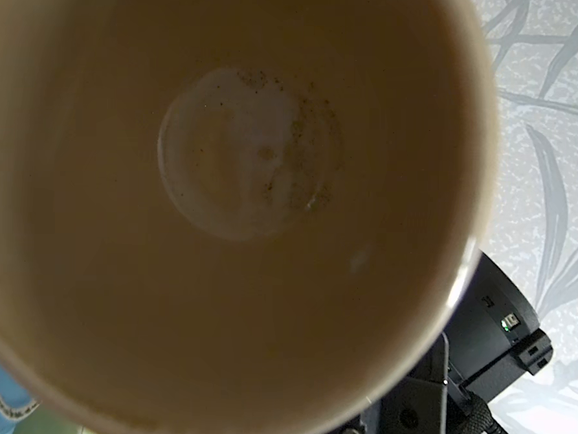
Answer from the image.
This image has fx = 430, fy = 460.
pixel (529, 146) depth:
30.6 in.
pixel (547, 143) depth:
30.7 in.
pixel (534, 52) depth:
31.2 in.
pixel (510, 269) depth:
29.9 in.
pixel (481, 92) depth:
2.5 in.
